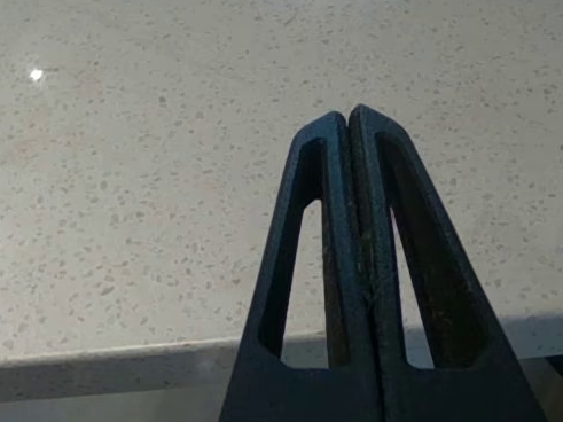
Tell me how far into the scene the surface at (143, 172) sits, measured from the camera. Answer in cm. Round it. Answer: 37
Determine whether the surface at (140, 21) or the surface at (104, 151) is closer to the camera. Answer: surface at (104, 151)
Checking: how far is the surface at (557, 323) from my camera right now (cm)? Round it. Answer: 30
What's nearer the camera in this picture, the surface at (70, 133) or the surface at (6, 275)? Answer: surface at (6, 275)
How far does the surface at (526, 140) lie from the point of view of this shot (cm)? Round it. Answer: 35
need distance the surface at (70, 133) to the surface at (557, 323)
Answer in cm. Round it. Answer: 26
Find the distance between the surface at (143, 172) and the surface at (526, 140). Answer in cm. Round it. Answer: 19
